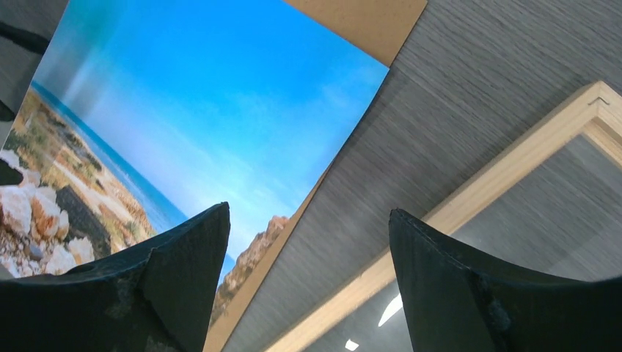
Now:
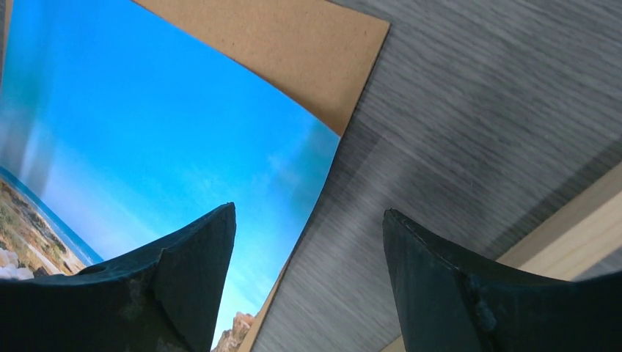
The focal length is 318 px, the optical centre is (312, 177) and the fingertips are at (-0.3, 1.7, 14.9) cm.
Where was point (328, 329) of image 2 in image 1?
[352, 229]
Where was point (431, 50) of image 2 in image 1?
[452, 23]
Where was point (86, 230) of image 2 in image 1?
[129, 149]
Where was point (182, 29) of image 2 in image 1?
out of view
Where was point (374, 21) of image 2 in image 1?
out of view
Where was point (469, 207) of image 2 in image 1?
[467, 131]
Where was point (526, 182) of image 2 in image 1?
[505, 114]
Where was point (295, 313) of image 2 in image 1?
[325, 216]
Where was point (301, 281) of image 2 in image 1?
[334, 190]
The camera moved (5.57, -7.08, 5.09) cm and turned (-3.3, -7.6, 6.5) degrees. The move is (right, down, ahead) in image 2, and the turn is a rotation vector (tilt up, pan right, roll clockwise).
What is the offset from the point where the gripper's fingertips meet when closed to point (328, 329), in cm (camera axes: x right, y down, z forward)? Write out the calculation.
Match in image 1: (352, 229)
Lens distortion: small
Without the rotation = (352, 229) rotated by (3.3, 7.6, -6.5) degrees = (400, 204)
Shift in y = 204 − 329 = -125 px
Pixels from centre = 204 − 177 = 27 px
Depth = (focal length × move down − pixels from centre × move ahead) ÷ shift = (318 × (-7.08) − 27 × 5.09) ÷ (-125) = (-2251.44 − 137.43) ÷ (-125) = -2388.87 ÷ (-125) = 19.1 cm
Right of the camera = (x − centre x) × depth ÷ focal length = (328 − 312) × 19.1 ÷ 318 = 1.0 cm
Down from the camera = (y − centre y) × depth ÷ focal length = (329 − 177) × 19.1 ÷ 318 = 9.1 cm
Offset = (right, down, depth) − fingertips = (1.0, 9.1, 19.1) − (-0.3, 1.7, 14.9) = (1.3, 7.4, 4.2) cm
Would closing now pinch that exact spot? no
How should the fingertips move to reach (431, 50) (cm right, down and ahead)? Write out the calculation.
Match in image 1: (452, 23)
Lens distortion: small
Without the rotation = (452, 23) rotated by (3.3, 7.6, -6.5) degrees = (490, -31)
Shift in y = -31 − 50 = -81 px
Pixels from centre = -31 − 177 = -208 px
Depth = (focal length × move down − pixels from centre × move ahead) ÷ shift = (318 × (-7.08) − (-208) × 5.09) ÷ (-81) = (-2251.44 − (-1058.72)) ÷ (-81) = -1192.72 ÷ (-81) = 14.7 cm
Right of the camera = (x − centre x) × depth ÷ focal length = (431 − 312) × 14.7 ÷ 318 = 5.5 cm
Down from the camera = (y − centre y) × depth ÷ focal length = (50 − 177) × 14.7 ÷ 318 = -5.9 cm
Offset = (right, down, depth) − fingertips = (5.5, -5.9, 14.7) − (-0.3, 1.7, 14.9) = (5.8, -7.6, -0.2) cm
Would closing now pinch that exact spot? no
